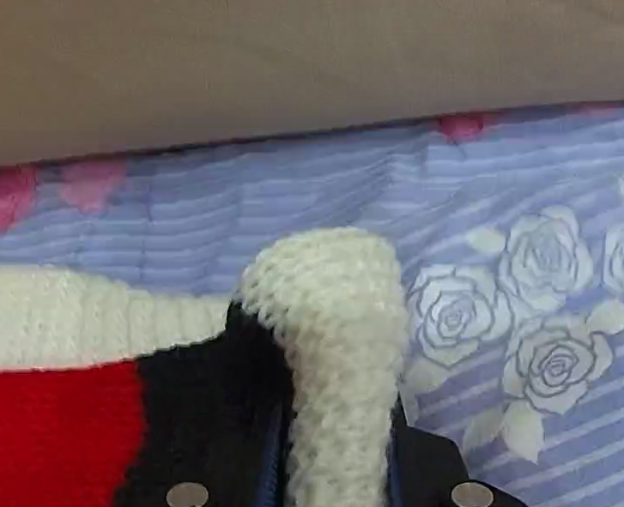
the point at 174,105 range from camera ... 5.6 inches
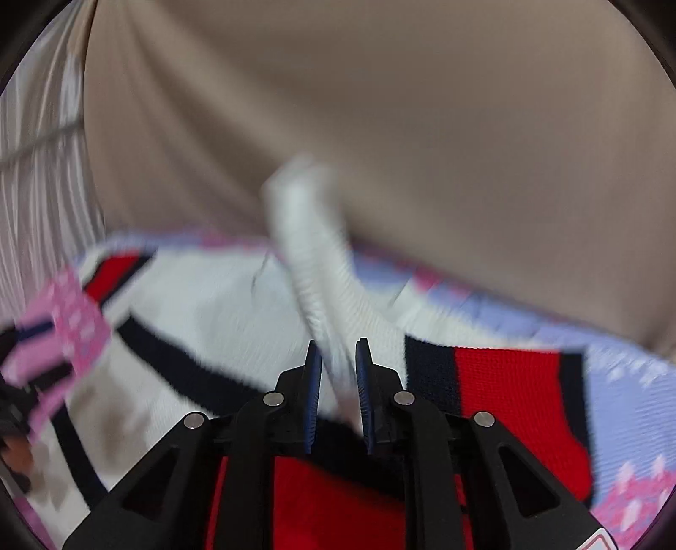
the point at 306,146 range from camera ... 8.8 inches
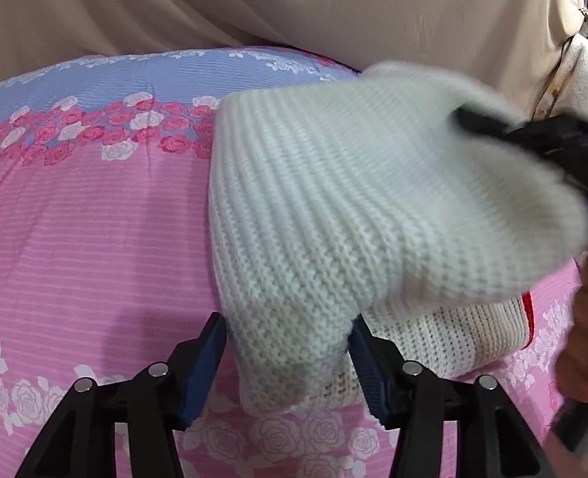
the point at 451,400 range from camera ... 2.5 inches
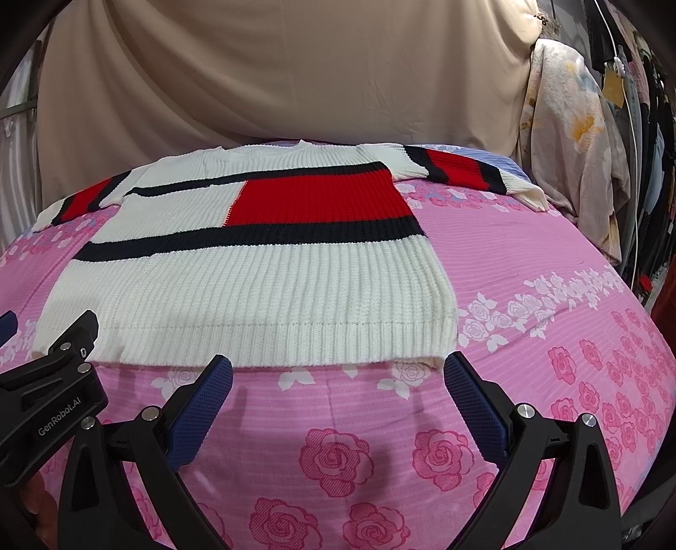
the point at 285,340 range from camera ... 6.7 inches
